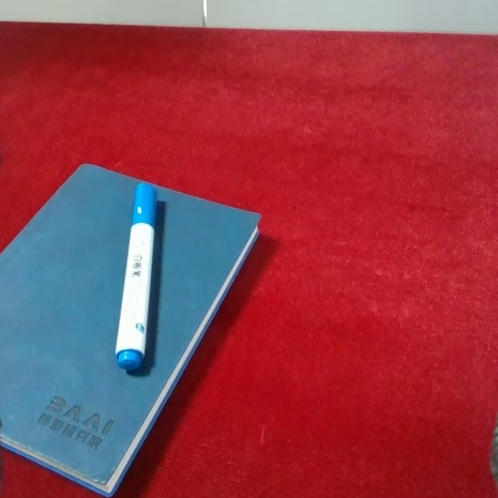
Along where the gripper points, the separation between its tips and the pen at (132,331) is 24 centimeters.
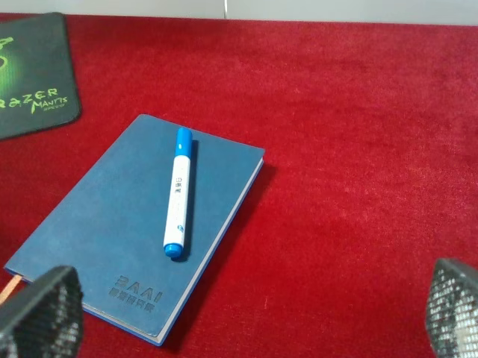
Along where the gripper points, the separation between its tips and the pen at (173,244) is 23 centimeters.
